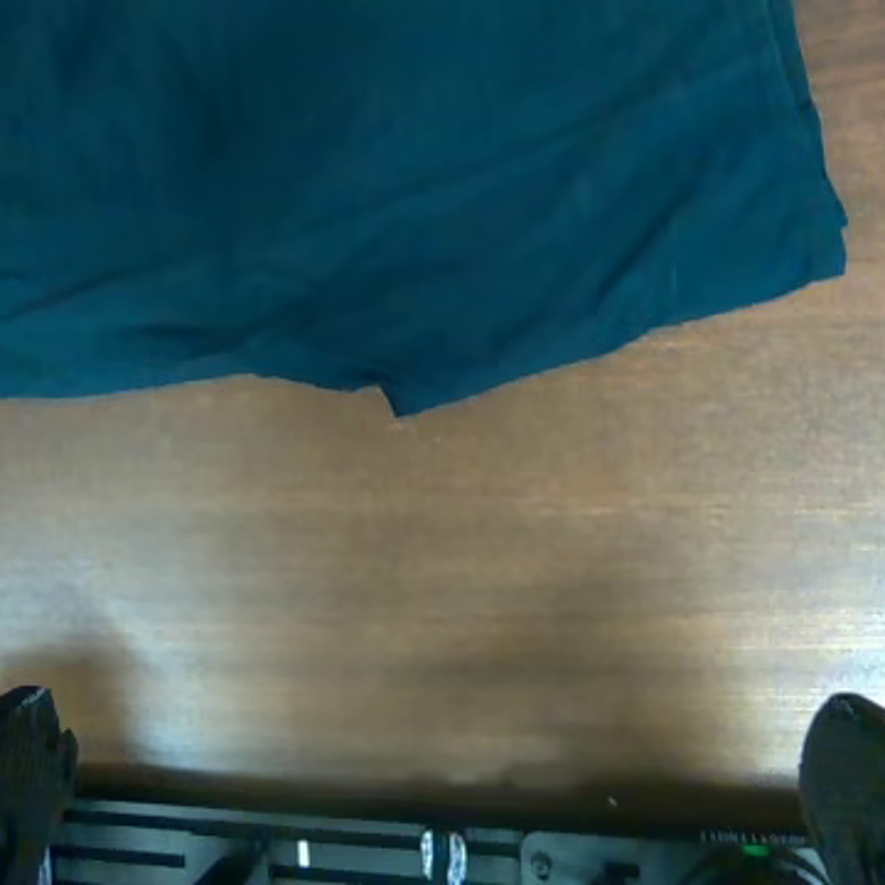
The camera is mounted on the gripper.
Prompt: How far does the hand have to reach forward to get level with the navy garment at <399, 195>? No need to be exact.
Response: around 32cm

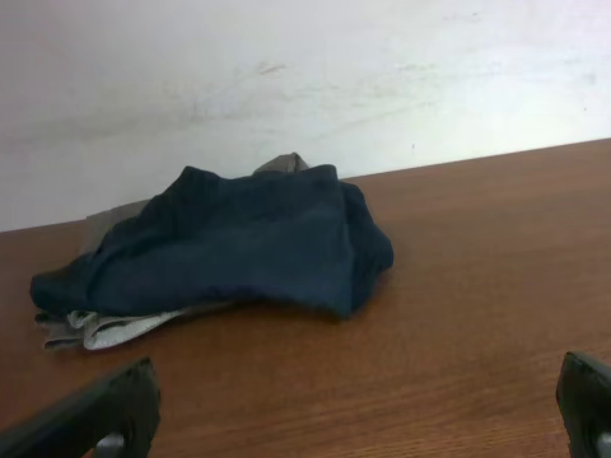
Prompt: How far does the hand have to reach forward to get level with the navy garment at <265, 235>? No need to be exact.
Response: around 27cm

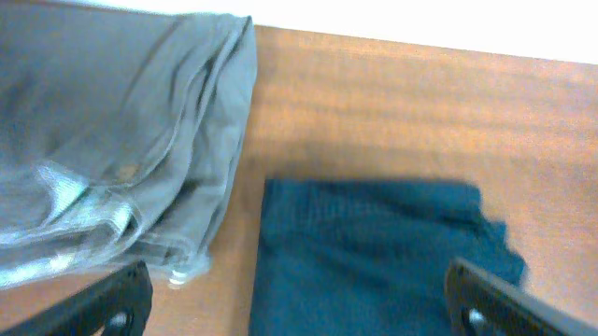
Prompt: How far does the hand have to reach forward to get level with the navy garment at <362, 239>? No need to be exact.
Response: around 16cm

